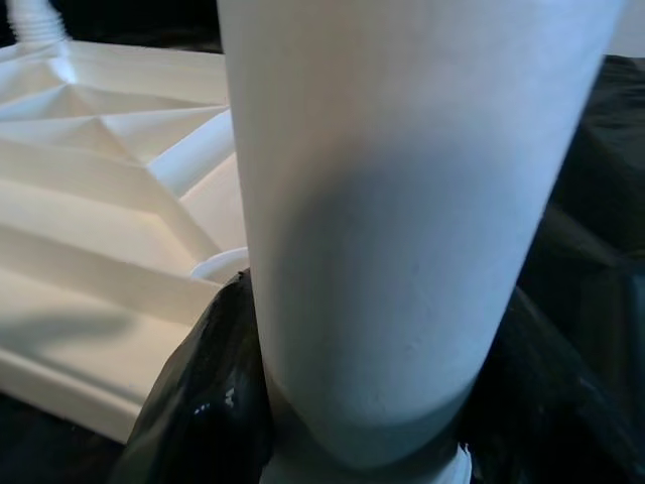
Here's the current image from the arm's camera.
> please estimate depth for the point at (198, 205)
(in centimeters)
Close to 20.9cm.
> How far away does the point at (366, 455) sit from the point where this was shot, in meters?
I'd estimate 0.060m.
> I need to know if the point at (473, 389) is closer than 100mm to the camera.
yes
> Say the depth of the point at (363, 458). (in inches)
It's roughly 2.4in from the lens.
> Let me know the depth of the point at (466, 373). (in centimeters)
Somewhere near 5.7cm.
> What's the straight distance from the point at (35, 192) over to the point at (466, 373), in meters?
approx 0.234m
